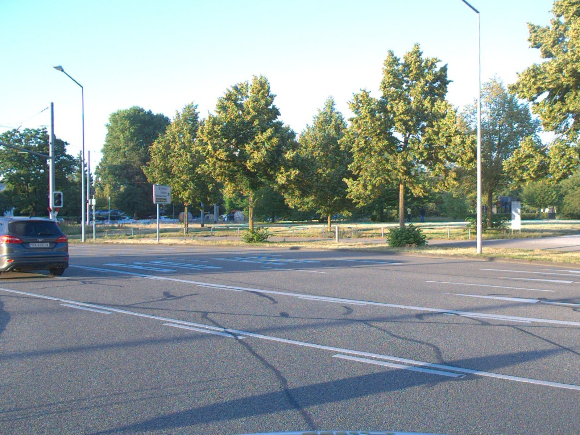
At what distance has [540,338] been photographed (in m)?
7.36

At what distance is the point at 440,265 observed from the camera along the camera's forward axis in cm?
1883

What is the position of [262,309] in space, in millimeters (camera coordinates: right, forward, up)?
(-444, 9659, -1440)

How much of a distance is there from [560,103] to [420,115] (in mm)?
7189

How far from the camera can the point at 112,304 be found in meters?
10.2

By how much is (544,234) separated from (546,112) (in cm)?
1582

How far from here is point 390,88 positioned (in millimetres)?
27931

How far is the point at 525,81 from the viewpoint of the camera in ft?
69.9

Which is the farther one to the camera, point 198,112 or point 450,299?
point 198,112

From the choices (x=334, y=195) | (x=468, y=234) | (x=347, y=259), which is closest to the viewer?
(x=347, y=259)

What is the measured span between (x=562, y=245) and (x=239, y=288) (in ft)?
63.4

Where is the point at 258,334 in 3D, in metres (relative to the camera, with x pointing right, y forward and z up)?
(-0.40, 7.55, -1.43)

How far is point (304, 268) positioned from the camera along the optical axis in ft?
58.2

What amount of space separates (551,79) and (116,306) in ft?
57.4

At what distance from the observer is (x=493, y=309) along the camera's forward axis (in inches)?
383

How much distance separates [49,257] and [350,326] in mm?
9028

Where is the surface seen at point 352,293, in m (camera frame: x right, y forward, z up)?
(1.27, 11.79, -1.45)

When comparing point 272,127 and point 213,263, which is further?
point 272,127

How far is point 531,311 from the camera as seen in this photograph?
9.62m

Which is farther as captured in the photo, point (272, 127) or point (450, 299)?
point (272, 127)

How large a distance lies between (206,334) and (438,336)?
9.73ft

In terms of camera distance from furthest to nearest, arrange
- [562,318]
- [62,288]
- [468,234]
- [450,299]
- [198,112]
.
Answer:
1. [198,112]
2. [468,234]
3. [62,288]
4. [450,299]
5. [562,318]

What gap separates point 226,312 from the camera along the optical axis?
938cm
